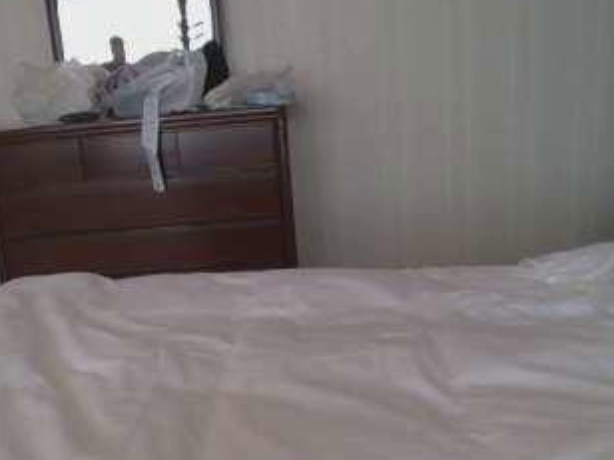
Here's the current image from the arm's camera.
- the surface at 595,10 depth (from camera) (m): 3.36
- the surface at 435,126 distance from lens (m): 3.43
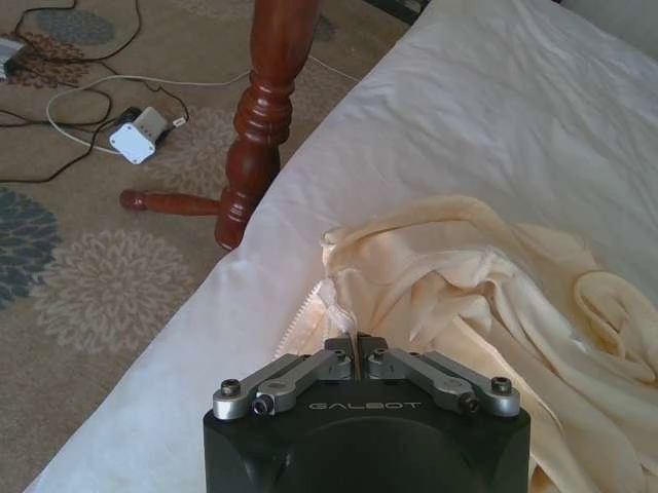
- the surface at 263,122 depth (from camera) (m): 0.72
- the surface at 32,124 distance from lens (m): 1.14
